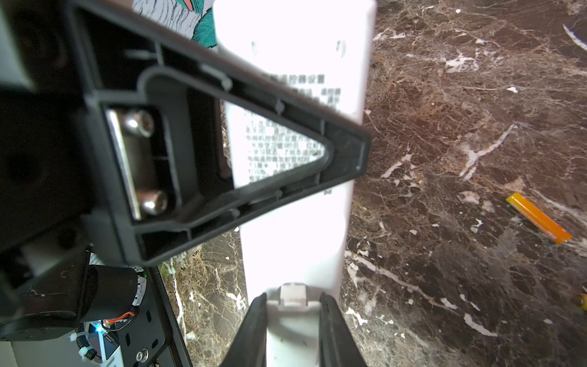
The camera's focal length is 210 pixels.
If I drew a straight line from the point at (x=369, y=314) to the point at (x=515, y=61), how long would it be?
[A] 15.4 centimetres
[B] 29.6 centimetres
B

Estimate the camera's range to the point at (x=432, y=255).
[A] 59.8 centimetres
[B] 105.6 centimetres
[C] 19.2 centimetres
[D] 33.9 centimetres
C

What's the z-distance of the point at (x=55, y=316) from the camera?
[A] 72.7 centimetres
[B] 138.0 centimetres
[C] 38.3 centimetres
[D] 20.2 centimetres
D

